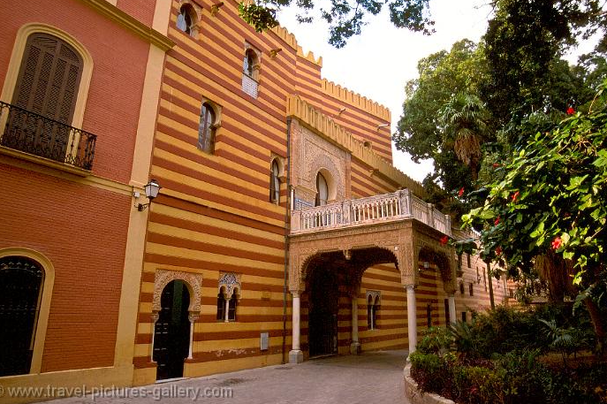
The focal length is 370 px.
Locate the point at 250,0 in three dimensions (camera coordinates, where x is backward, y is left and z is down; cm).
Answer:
(-1454, 207, -787)

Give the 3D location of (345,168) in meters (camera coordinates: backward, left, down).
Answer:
(-17.90, -1.99, -1.61)

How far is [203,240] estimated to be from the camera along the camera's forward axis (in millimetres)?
11267

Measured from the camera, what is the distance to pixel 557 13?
338 inches

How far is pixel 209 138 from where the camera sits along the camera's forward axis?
1252 centimetres

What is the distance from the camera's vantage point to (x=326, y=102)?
20.2 metres

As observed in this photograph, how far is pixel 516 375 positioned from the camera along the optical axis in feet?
18.7

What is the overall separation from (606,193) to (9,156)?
9639mm

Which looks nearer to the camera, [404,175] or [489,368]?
[489,368]

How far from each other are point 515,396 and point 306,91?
53.5ft

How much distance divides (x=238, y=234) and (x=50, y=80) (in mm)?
6606

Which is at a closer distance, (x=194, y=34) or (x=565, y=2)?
(x=565, y=2)

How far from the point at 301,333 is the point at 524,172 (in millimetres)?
11715

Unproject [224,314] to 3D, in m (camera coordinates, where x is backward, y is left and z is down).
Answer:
(-11.65, 2.44, 3.48)

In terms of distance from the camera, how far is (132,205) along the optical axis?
963cm

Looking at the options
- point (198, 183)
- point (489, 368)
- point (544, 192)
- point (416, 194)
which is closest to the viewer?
point (544, 192)

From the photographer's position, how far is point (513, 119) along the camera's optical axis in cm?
746

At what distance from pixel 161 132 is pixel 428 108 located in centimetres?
1656

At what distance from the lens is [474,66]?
1920 cm

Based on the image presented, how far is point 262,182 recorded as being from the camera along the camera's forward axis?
45.4 feet

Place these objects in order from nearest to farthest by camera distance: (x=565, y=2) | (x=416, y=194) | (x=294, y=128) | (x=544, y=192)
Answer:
(x=544, y=192)
(x=565, y=2)
(x=294, y=128)
(x=416, y=194)

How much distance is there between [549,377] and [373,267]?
1302 centimetres

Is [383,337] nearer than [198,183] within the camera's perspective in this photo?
No
